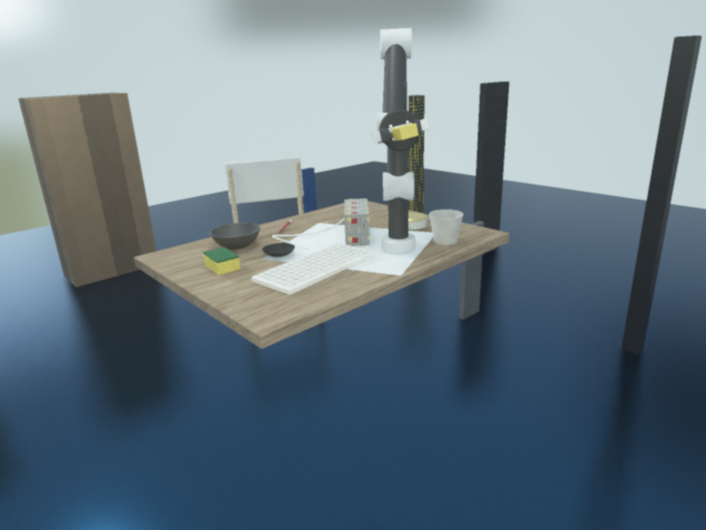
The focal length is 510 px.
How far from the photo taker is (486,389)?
222.0 centimetres

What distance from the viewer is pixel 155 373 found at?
243.9cm

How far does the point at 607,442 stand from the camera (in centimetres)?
188.2

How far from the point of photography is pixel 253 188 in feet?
9.550

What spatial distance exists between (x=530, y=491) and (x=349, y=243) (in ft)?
3.380

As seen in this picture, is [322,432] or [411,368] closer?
[322,432]

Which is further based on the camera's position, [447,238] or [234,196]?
[234,196]

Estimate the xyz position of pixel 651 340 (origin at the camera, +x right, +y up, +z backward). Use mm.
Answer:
(1476, -373, -2545)

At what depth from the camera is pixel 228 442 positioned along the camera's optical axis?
1.961 meters

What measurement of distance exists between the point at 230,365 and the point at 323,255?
4.506 feet

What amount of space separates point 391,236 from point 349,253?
0.412 ft

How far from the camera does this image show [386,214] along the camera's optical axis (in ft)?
5.639

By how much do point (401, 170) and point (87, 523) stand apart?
1468 millimetres

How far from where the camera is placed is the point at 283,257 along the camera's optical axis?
4.459 feet

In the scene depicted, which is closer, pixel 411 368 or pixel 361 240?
pixel 361 240

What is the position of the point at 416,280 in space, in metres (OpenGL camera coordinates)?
(0.152, -0.037, -1.243)

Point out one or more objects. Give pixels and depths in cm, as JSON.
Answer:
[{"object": "can", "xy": [416, 221], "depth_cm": 152.4}, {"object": "bowl", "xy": [279, 249], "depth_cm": 140.5}, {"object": "cup", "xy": [446, 226], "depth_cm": 137.6}, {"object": "keyboard", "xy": [311, 268], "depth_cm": 123.5}]

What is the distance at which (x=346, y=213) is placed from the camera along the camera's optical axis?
1.401m
